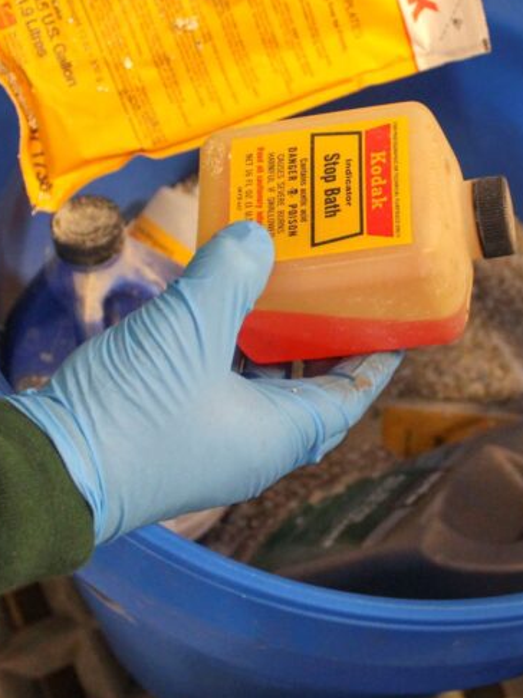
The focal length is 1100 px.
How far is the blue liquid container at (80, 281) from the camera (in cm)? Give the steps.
Opposite edges: (12, 389), (179, 261)
True size ~ 14.0 cm
Size in pixels = sqrt((179 - 12)**2 + (389 - 261)**2) = 210 px
Distance = focal length * true size / size in pixels = 1100 * 14.0 / 210 = 73.3 cm
